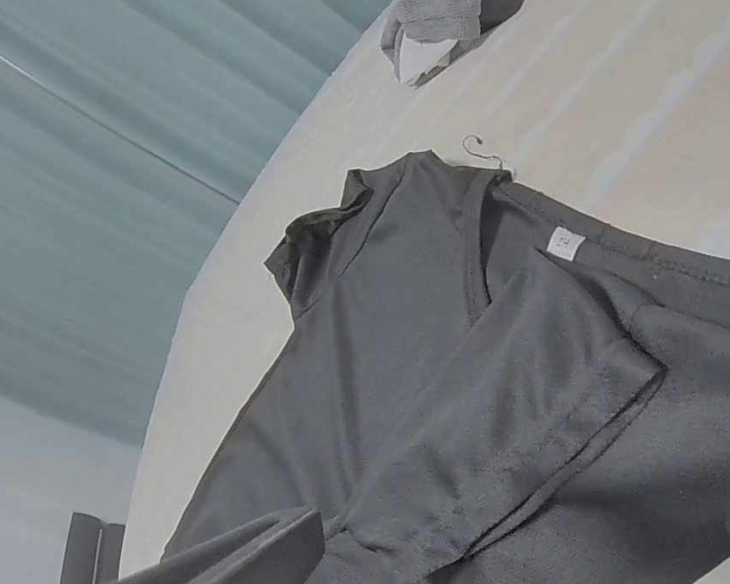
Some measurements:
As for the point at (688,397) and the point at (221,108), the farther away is the point at (221,108).
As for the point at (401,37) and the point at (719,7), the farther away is the point at (401,37).
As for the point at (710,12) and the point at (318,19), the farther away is the point at (318,19).
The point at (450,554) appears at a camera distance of 146 mm.
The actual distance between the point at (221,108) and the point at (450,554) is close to 1774 mm.
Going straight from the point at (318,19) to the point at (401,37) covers 1210 mm.
